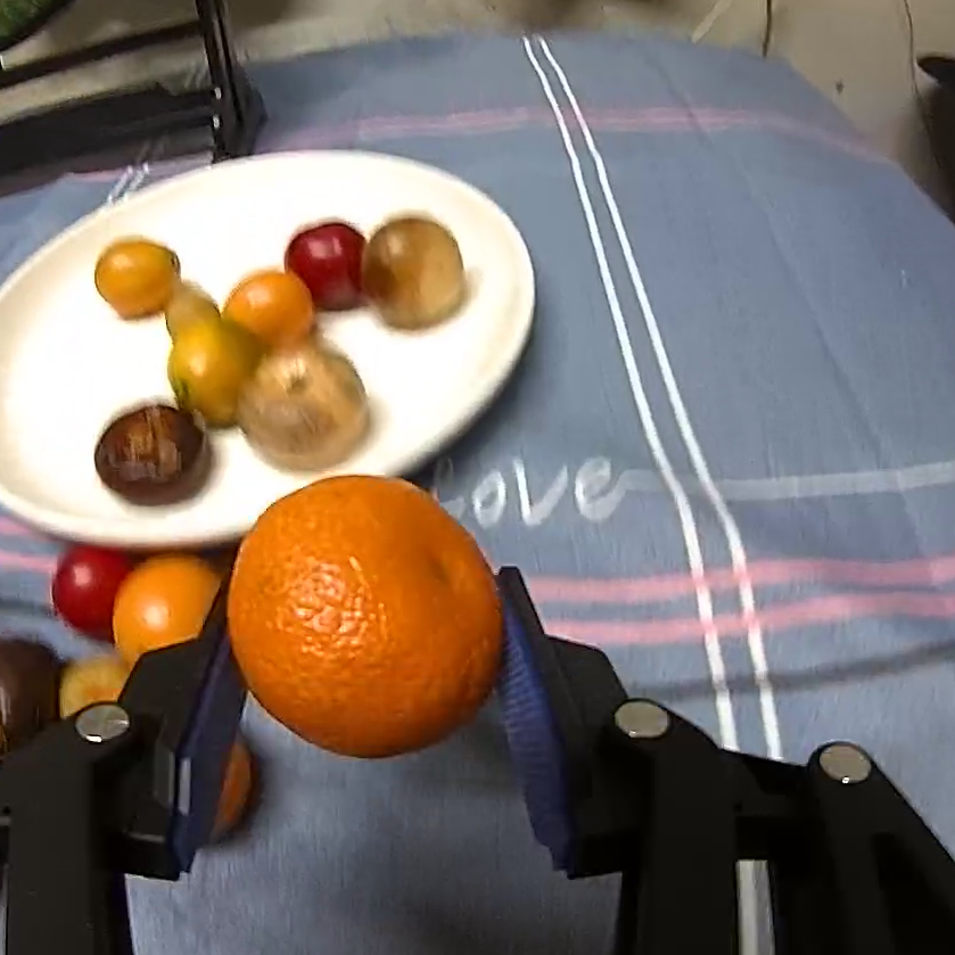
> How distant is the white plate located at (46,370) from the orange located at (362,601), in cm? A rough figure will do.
Close to 26 centimeters.
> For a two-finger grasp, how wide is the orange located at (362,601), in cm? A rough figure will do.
I'd say 4 centimeters.
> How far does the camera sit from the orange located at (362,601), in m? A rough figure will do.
Close to 0.09 meters.
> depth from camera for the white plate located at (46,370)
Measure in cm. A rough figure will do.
I'd estimate 30 centimeters.
